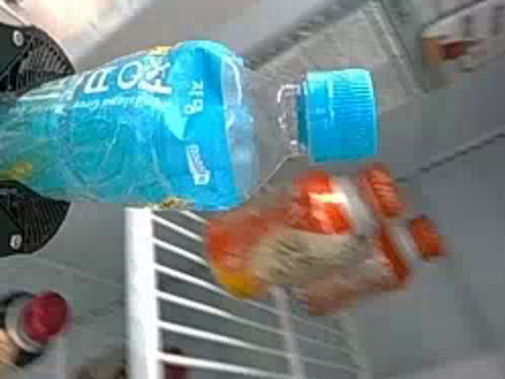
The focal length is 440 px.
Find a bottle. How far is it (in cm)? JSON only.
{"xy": [163, 132], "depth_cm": 13.2}
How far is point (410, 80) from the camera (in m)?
0.39
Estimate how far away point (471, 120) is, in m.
0.45
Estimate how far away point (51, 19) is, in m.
1.26
